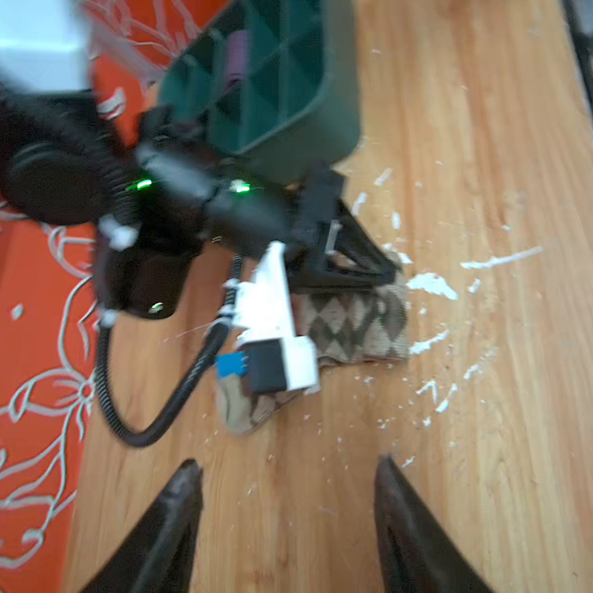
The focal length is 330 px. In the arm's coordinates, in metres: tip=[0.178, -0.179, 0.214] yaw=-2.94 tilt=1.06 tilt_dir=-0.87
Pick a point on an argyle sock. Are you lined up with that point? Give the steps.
Argyle sock: pixel (360, 324)
Going straight down, the gripper lands at: (460, 451)
Gap right in the picture ≈ -0.054 m
Gap up in the picture ≈ 0.092 m
Picture right, in the arm's axes = (cos(yaw), sin(yaw)) = (cos(-2.94), sin(-2.94)) = (-0.980, -0.200)
Picture up, in the arm's axes = (-sin(yaw), cos(yaw)) = (0.200, -0.980)
Move = gap right · picture right + gap up · picture up = -0.054 · (-0.980, -0.200) + 0.092 · (0.200, -0.980) = (0.071, -0.079) m
Goal = tip + move = (0.178, -0.179) + (0.071, -0.079) = (0.249, -0.258) m
Length of the move = √(0.071² + (-0.079)²) = 0.106 m
Lined up (within 0.02 m)? 0.106 ≥ 0.02, so no
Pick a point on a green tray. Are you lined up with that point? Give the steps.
Green tray: pixel (339, 103)
Going straight down, the gripper lands at: (460, 451)
Gap right in the picture ≈ -0.028 m
Gap up in the picture ≈ 0.270 m
Picture right, in the arm's axes = (cos(yaw), sin(yaw)) = (cos(-2.94), sin(-2.94)) = (-0.980, -0.200)
Picture up, in the arm's axes = (-sin(yaw), cos(yaw)) = (0.200, -0.980)
Move = gap right · picture right + gap up · picture up = -0.028 · (-0.980, -0.200) + 0.270 · (0.200, -0.980) = (0.081, -0.259) m
Goal = tip + move = (0.178, -0.179) + (0.081, -0.259) = (0.259, -0.438) m
Length of the move = √(0.081² + (-0.259)²) = 0.271 m
Lined up (within 0.02 m)? 0.271 ≥ 0.02, so no
